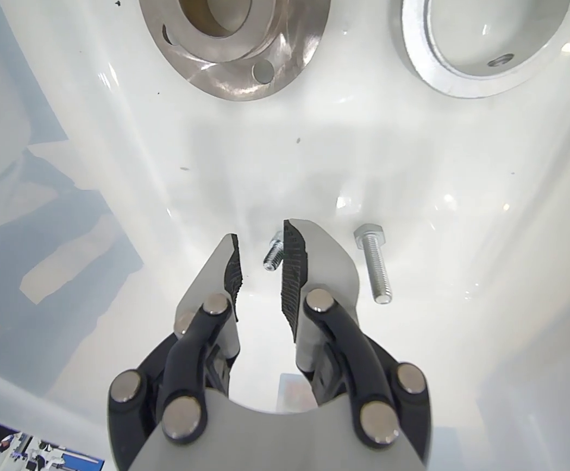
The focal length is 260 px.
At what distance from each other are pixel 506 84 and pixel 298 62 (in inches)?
2.51

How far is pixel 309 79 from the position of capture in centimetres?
9.0

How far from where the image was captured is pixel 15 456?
12.076 feet

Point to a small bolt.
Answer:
(271, 255)

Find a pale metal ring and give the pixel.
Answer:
(483, 28)

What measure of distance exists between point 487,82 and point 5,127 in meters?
0.193

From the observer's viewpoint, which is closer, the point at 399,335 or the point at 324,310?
the point at 324,310

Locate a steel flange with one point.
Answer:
(232,28)

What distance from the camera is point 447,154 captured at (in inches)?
4.03

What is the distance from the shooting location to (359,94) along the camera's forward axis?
92mm

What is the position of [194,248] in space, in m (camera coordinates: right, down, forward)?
(-0.055, 0.008, 0.153)

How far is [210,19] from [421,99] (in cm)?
7.3

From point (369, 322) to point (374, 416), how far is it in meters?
0.141

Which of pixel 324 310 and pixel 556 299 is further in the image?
pixel 556 299

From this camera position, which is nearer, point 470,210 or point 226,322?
point 226,322

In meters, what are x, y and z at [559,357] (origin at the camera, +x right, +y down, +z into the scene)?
(0.192, 0.085, 0.165)

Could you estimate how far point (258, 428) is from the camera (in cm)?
5.5

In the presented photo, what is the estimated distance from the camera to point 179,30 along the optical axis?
65 millimetres

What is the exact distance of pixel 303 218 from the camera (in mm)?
131

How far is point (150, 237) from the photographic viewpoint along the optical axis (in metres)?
0.150
